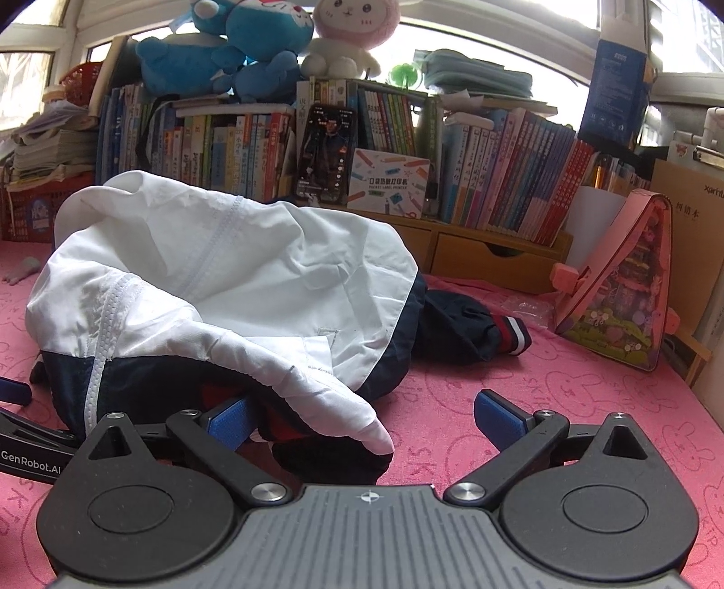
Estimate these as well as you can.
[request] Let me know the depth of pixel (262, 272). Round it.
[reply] Close to 28 centimetres.
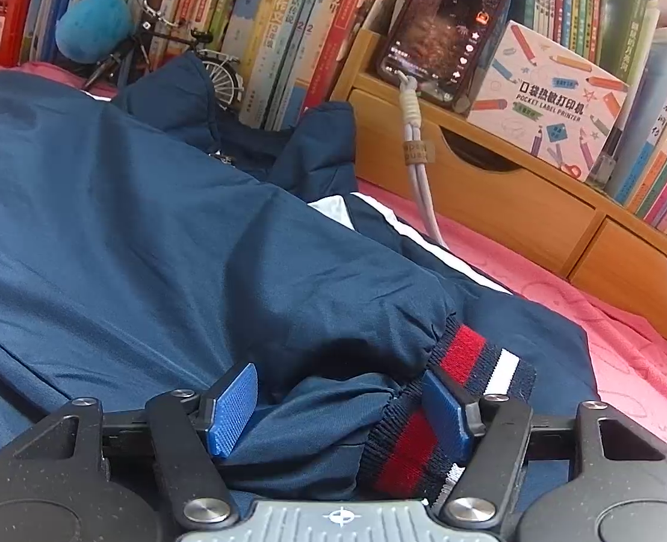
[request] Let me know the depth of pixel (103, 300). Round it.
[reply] Close to 15 centimetres.
